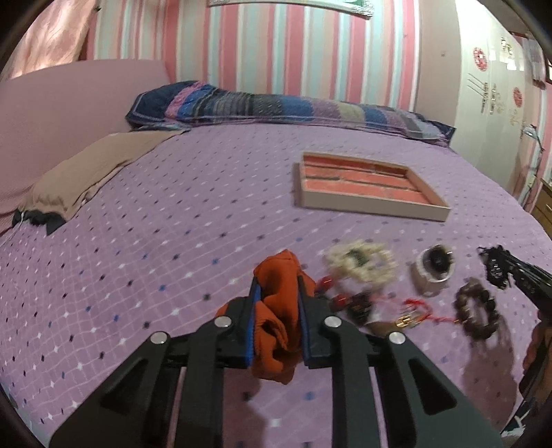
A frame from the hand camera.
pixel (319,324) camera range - 0.07 metres
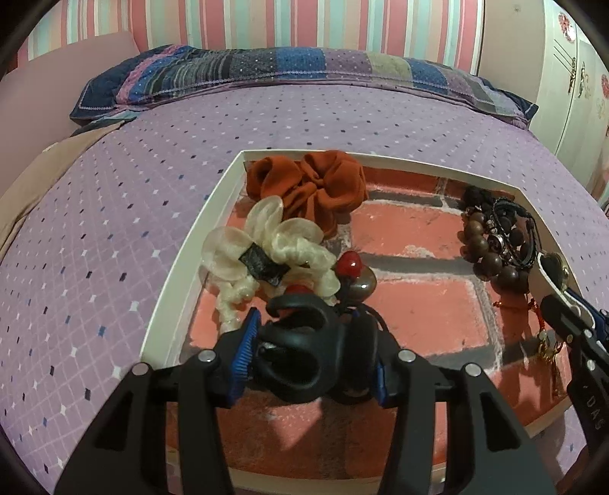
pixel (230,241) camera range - 0.12 metres
